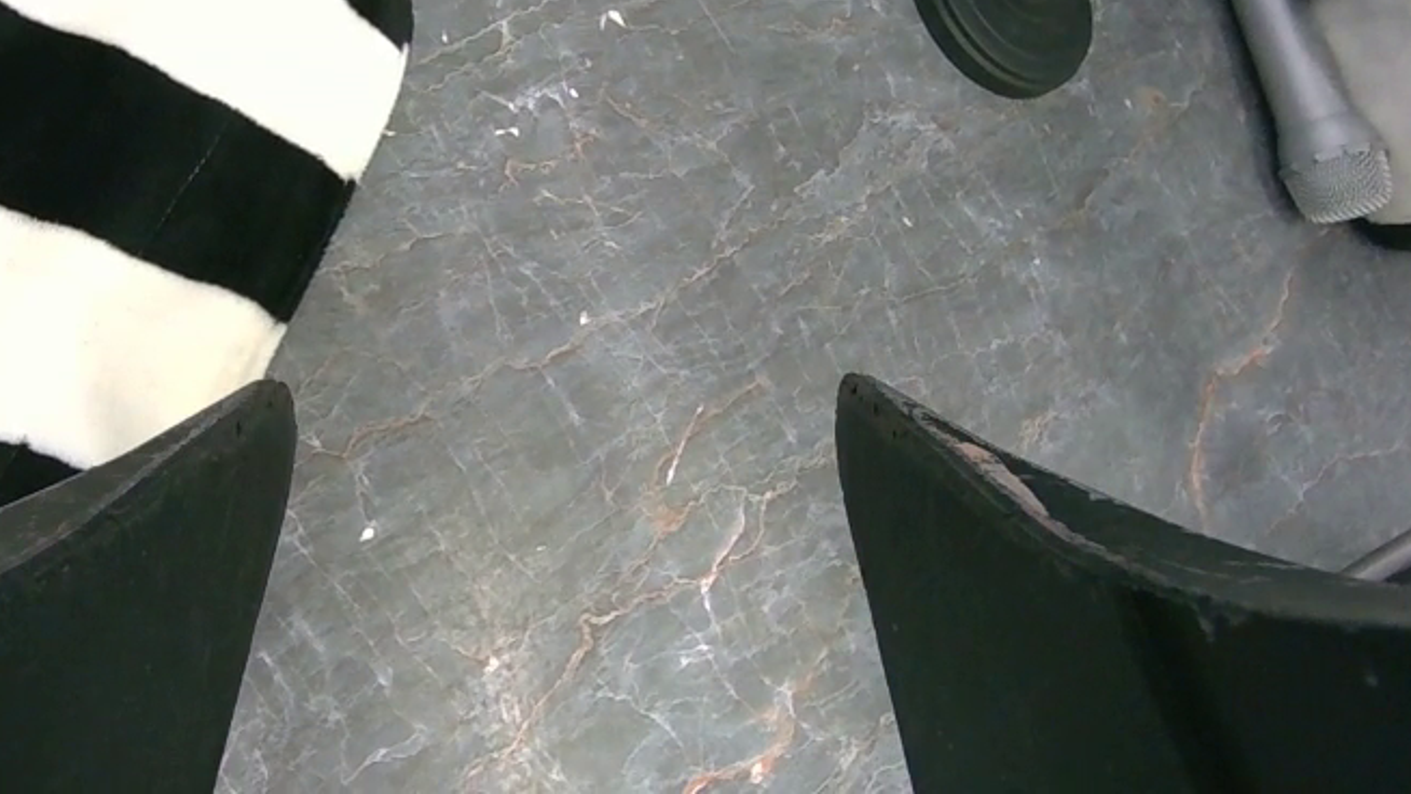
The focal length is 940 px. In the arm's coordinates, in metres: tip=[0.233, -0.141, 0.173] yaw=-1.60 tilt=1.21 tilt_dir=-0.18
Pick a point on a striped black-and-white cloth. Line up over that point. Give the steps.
Striped black-and-white cloth: at (29, 11)
Spot straight below the gripper: (363, 480)
Gap right in the picture ≈ -0.108 m
Gap up in the picture ≈ 0.120 m
Picture right, in the arm's axes = (cos(yaw), sin(yaw)) = (cos(-1.60), sin(-1.60)) = (-0.029, -1.000)
Picture up, in the arm's axes = (-sin(yaw), cos(yaw)) = (1.000, -0.029)
Move = gap right · picture right + gap up · picture up = -0.108 · (-0.029, -1.000) + 0.120 · (1.000, -0.029) = (0.123, 0.105) m
Target = tip + move = (0.233, -0.141) + (0.123, 0.105) = (0.356, -0.036) m
Length of the move = √(0.123² + 0.105²) = 0.162 m
Lined up already (within 0.02 m)? 0.162 ≥ 0.02, so no
